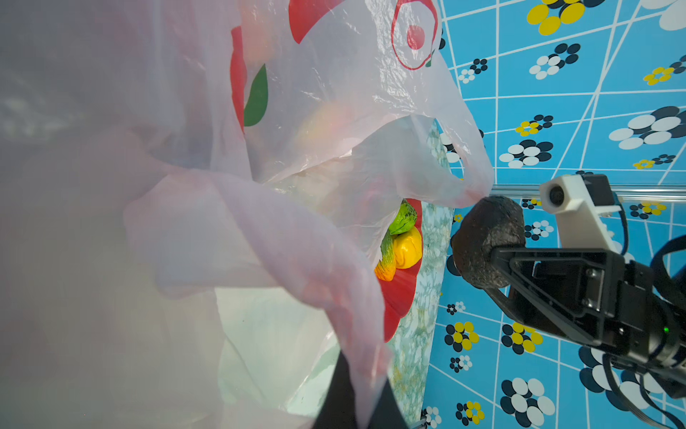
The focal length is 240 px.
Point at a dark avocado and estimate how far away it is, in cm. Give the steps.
Location: (483, 229)
Edge pixels: (471, 283), (505, 197)
Span in the image = √((505 − 471)² + (283 − 197)²) = 92 px
True span ≈ 7.8 cm
Depth = focal length × true span / span in the image = 240 × 7.8 / 92 = 20.3 cm
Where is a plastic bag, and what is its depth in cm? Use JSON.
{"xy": [334, 111], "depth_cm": 17.6}
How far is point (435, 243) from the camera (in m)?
0.730
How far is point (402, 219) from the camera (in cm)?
38.2
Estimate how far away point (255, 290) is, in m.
0.242
